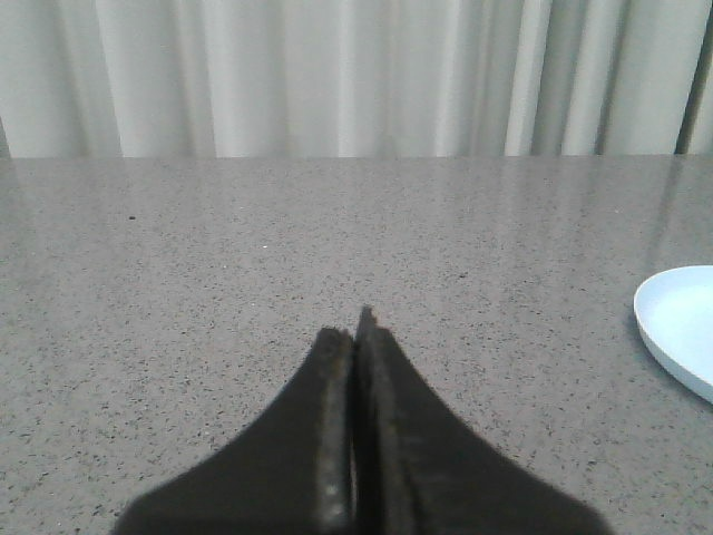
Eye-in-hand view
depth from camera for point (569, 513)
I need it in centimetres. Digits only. 6.0
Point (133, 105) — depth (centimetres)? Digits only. 75.0
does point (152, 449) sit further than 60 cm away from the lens no
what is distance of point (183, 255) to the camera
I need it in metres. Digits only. 0.513
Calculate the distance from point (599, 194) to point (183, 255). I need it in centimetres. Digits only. 47.4
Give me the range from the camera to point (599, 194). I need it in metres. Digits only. 0.648
